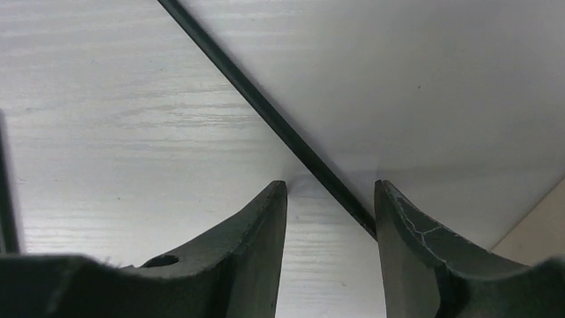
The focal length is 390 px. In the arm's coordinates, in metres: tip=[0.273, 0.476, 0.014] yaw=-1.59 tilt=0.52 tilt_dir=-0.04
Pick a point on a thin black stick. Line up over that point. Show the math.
Thin black stick: at (250, 93)
Spot straight below the gripper: (329, 185)
Error right in the image ≈ -0.029 m
Error up in the image ≈ 0.037 m
Image right, in the arm's axes = (cos(yaw), sin(yaw)) = (cos(-1.59), sin(-1.59)) = (-0.019, -1.000)
Image up, in the arm's axes = (-sin(yaw), cos(yaw)) = (1.000, -0.019)
Move = error right × image right + error up × image up = -0.029 × (-0.019, -1.000) + 0.037 × (1.000, -0.019) = (0.038, 0.028) m
Goal = tip + move = (0.273, 0.476) + (0.038, 0.028) = (0.311, 0.504) m
Length of the move = √(0.038² + 0.028²) = 0.047 m
Already lined up (within 0.02 m)? 0.047 ≥ 0.02, so no
